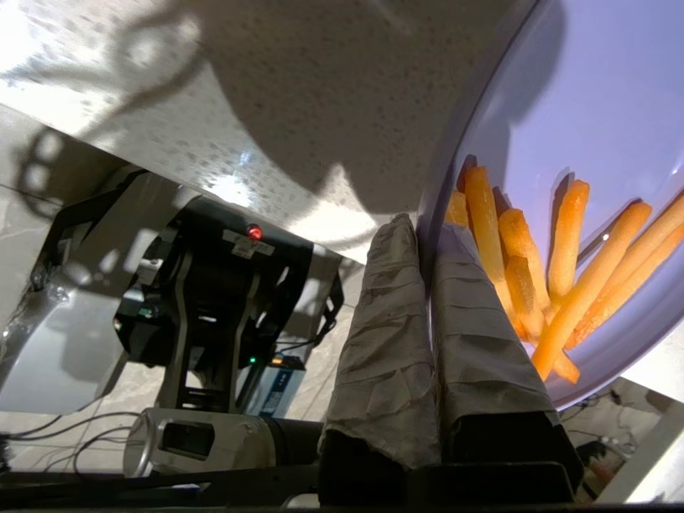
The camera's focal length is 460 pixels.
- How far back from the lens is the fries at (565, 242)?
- 162 mm
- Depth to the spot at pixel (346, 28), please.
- 199 mm
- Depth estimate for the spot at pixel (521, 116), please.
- 135 mm
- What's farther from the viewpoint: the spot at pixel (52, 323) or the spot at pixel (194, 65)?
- the spot at pixel (52, 323)
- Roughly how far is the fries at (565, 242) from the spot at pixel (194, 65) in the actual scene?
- 155 mm
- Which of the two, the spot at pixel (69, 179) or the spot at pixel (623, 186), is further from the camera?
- the spot at pixel (69, 179)
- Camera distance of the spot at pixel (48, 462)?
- 1204 mm
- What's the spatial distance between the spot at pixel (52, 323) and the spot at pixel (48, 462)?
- 621 mm
